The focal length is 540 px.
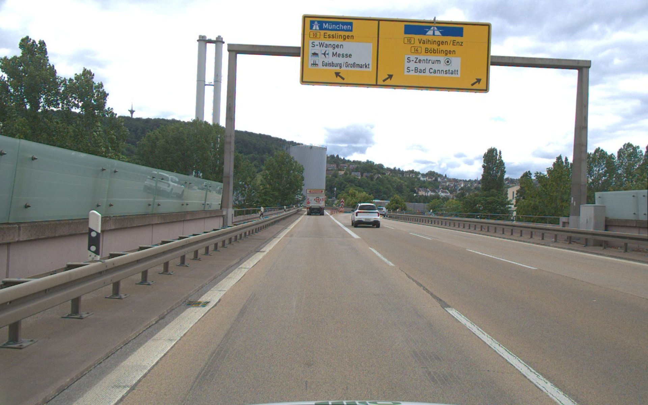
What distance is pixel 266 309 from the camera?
784cm

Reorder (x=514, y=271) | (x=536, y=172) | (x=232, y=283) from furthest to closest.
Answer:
(x=536, y=172) → (x=514, y=271) → (x=232, y=283)

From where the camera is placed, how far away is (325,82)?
22.9 meters

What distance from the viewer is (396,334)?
6.45 meters

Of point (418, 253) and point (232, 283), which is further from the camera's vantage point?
point (418, 253)

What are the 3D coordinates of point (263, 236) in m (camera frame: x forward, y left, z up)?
(24.93, 3.02, -1.61)

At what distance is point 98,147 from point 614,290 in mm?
22711

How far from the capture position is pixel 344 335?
632 centimetres

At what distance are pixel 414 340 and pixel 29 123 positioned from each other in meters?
24.8

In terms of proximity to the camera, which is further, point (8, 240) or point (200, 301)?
point (200, 301)

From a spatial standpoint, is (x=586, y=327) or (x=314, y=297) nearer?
(x=586, y=327)

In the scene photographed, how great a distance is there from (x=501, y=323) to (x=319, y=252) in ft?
35.7

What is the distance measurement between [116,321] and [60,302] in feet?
4.08

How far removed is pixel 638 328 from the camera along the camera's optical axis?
6.85 meters

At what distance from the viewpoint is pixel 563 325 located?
699cm

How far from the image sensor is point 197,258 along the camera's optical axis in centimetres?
1321

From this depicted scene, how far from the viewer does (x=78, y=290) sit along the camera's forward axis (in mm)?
5688

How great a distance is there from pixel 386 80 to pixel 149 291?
1645 cm

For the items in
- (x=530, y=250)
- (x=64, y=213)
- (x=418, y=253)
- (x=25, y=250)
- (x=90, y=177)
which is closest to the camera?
(x=25, y=250)

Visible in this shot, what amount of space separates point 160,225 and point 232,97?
35.4 ft

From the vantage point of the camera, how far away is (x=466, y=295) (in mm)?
9234

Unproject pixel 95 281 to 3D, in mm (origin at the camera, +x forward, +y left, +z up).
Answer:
(6235, 2680, -899)

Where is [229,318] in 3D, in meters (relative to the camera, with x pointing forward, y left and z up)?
(7.12, 1.30, -1.49)
